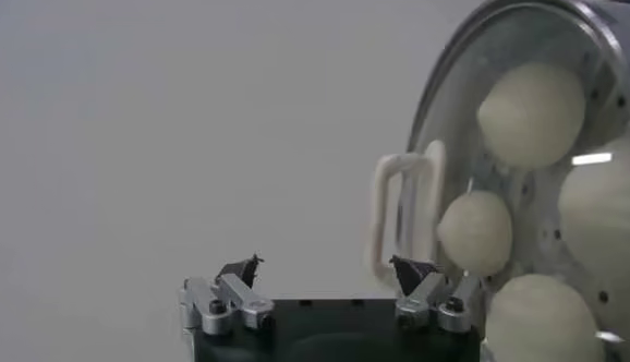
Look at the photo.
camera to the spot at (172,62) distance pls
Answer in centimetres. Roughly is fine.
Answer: 61
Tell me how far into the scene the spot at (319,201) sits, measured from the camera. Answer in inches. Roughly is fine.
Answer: 23
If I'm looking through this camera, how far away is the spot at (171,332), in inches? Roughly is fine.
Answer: 20
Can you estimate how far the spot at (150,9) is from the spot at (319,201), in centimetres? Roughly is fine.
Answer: 45
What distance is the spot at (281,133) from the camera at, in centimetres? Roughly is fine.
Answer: 61
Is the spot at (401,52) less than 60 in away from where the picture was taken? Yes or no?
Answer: Yes
